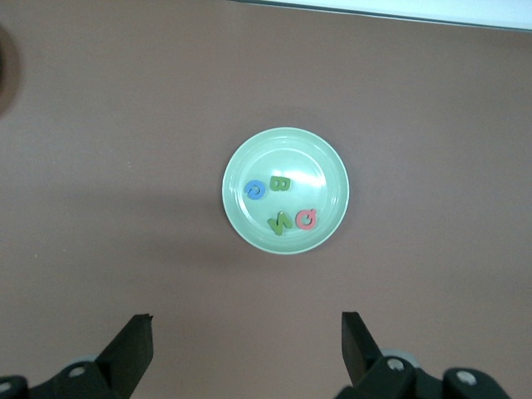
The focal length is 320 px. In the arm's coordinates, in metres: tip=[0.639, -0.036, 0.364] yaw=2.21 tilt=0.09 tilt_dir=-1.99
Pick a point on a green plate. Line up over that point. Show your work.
Green plate: at (285, 186)
Where the gripper would land: (269, 229)
Offset right in the image ≈ 0.027 m
Offset up in the image ≈ 0.070 m
Image right, in the arm's axes = (cos(yaw), sin(yaw)) = (cos(2.21), sin(2.21)) = (-0.597, 0.803)
Image up, in the arm's axes = (-sin(yaw), cos(yaw)) = (-0.803, -0.597)
Move = offset right × image right + offset up × image up = 0.027 × (-0.597, 0.803) + 0.070 × (-0.803, -0.597) = (-0.072, -0.020) m
Goal = tip + move = (0.639, -0.036) + (-0.072, -0.020) = (0.567, -0.056) m
Length of the move = √((-0.072)² + (-0.020)²) = 0.075 m
Lined up before moving (within 0.02 m)? 0.075 ≥ 0.02, so no
